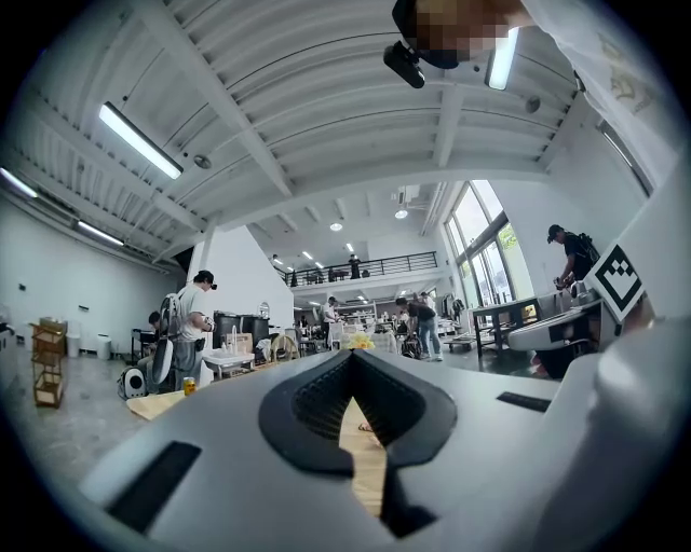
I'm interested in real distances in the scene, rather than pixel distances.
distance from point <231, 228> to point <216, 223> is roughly 0.3 metres
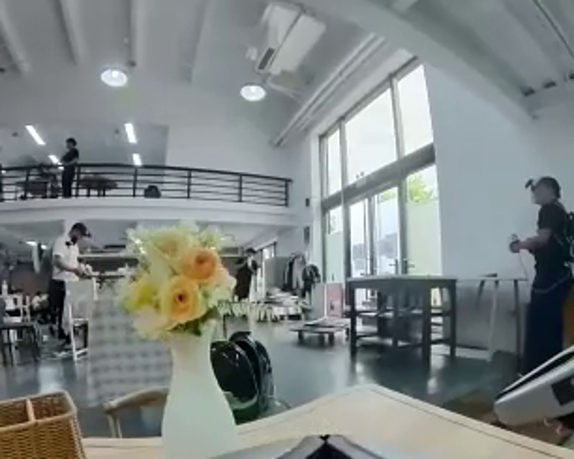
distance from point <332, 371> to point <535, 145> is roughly 3.0 metres
